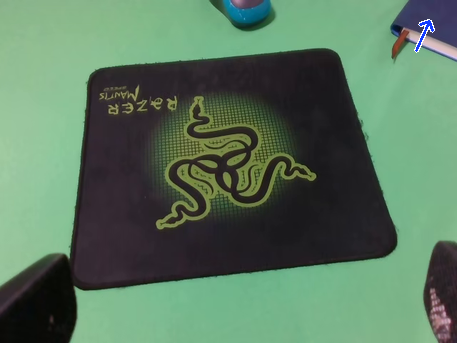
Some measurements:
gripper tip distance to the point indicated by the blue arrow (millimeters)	441
